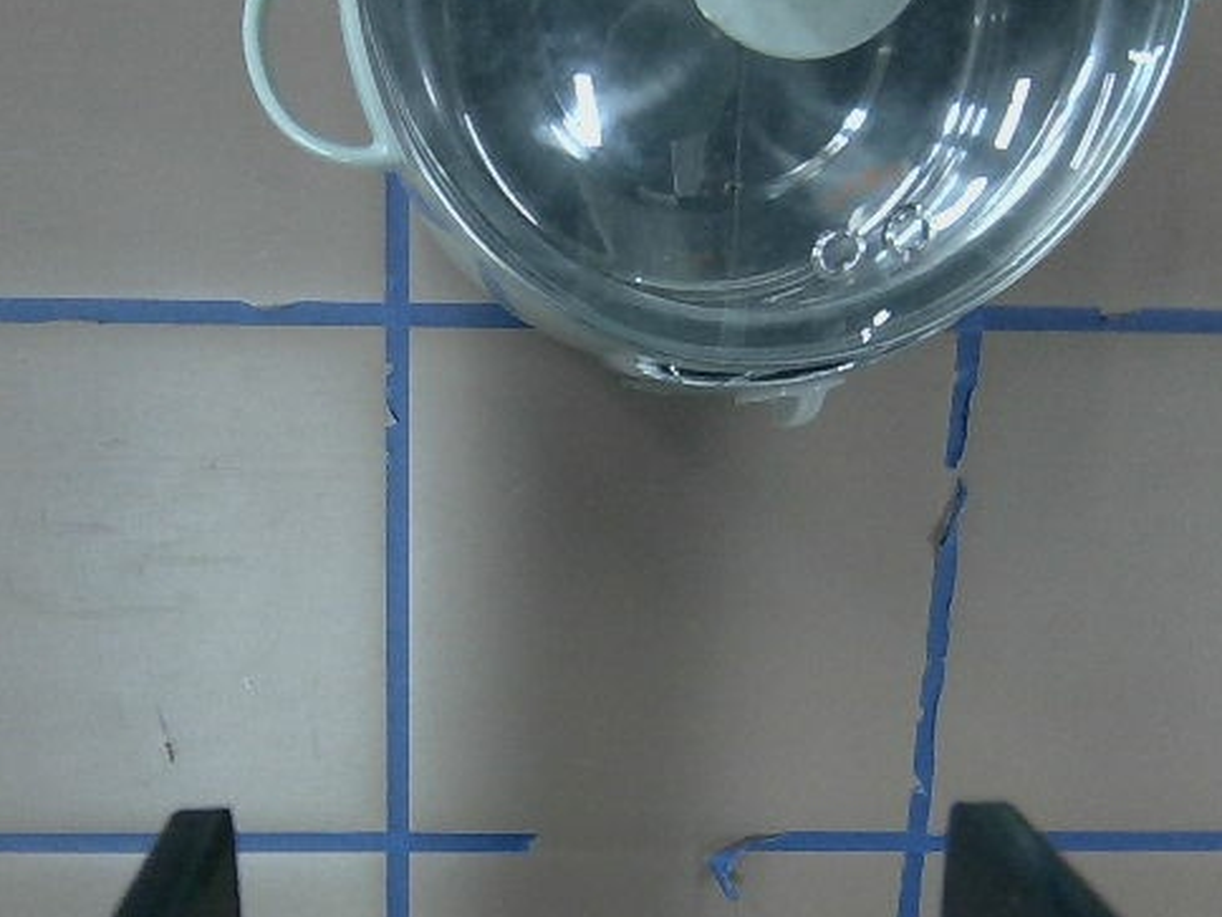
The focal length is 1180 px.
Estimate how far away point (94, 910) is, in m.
0.540
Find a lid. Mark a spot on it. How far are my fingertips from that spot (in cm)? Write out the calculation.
Where the fingertips would meet: pixel (587, 836), depth ≈ 15.9 cm
Lid: pixel (753, 160), depth ≈ 43.6 cm
Forward = object depth − fingertip depth = 43.6 − 15.9 = 27.7 cm
Right of the fingertips ≈ 8.1 cm
Down from the fingertips ≈ -18.2 cm
Total distance = √(forward² + right² + down²) = √(27.7² + 8.1² + (-18.2)²) = 34.1 cm
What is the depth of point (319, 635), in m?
0.513
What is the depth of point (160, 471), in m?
0.495
